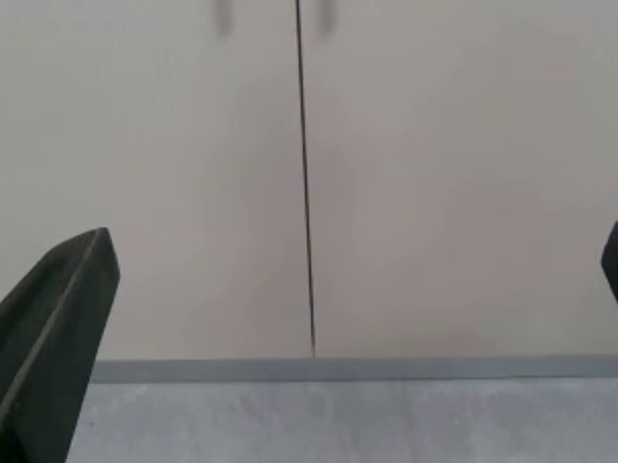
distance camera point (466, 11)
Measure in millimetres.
501 millimeters

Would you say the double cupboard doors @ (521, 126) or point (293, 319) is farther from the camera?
Point (293, 319)

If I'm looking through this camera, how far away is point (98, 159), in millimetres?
594 millimeters

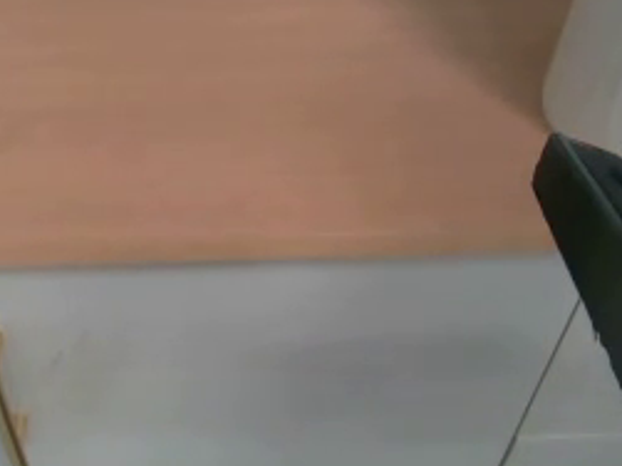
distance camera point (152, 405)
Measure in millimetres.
516 millimeters

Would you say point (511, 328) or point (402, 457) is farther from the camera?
Point (402, 457)

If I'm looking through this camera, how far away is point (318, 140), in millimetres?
457 millimeters

